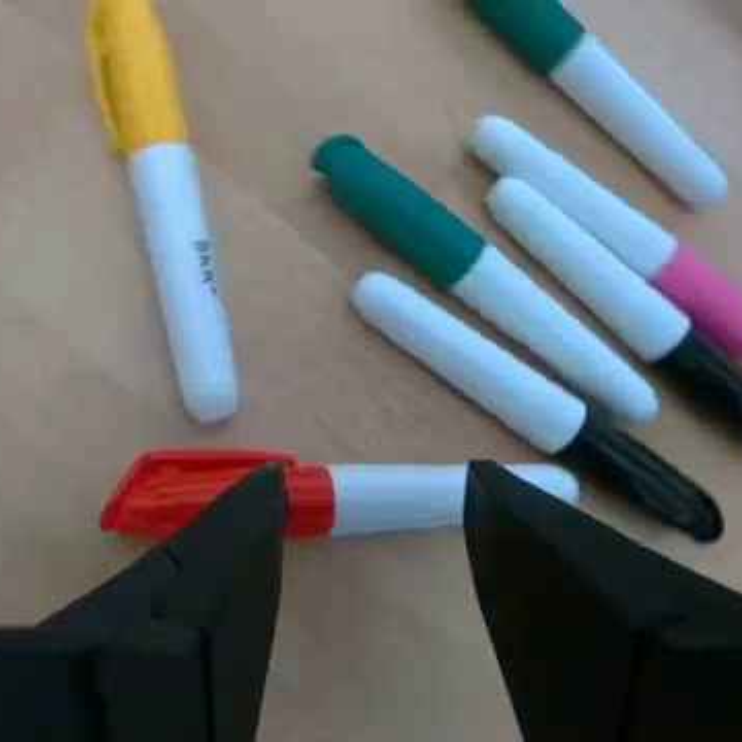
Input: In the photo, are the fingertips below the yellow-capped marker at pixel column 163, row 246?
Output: Yes
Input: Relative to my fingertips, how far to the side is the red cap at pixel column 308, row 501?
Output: 0.9 cm to the left
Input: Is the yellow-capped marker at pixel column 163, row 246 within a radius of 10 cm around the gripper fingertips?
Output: Yes
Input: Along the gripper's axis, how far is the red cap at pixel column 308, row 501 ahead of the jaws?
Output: Approx. 0.8 cm
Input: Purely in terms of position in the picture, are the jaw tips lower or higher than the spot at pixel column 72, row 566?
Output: Higher
